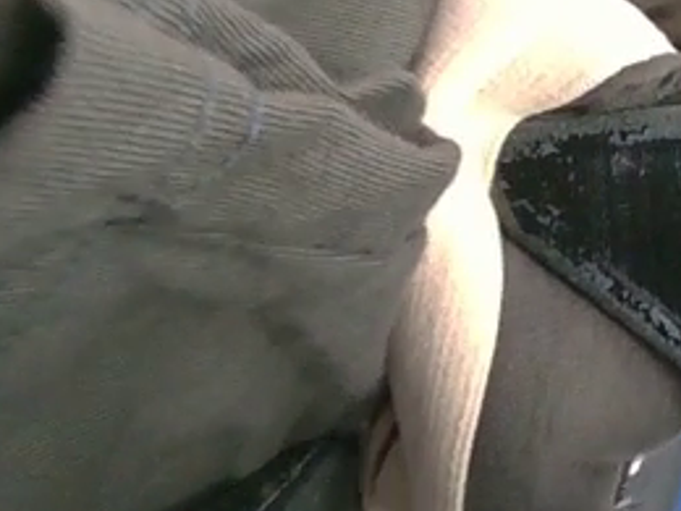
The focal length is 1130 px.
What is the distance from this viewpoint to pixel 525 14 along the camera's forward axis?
131 millimetres

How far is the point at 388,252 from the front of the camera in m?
0.123

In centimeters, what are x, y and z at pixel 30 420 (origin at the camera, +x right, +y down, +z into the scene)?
(-2.6, 1.4, 10.4)

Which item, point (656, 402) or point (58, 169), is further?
point (656, 402)

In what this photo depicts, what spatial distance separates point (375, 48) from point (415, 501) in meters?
0.054

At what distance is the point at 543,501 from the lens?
0.128 metres

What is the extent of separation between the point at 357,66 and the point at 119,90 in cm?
3.9

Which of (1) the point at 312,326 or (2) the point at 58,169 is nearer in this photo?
(2) the point at 58,169

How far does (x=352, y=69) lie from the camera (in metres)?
0.122

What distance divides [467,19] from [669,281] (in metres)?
0.038

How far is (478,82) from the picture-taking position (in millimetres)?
130

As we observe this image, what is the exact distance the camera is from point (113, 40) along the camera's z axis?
0.289 feet

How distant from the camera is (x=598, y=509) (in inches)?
5.09

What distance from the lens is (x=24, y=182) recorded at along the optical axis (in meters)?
0.088

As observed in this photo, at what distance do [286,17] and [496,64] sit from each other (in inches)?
1.09

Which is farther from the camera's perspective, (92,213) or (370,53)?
(370,53)

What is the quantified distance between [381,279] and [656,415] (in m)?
0.036

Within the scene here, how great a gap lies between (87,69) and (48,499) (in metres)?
0.043

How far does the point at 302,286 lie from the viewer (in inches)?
4.69

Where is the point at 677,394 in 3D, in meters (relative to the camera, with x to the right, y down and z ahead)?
(0.040, 0.017, 0.130)

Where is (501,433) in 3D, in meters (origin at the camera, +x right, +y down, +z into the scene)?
(0.018, 0.020, 0.128)
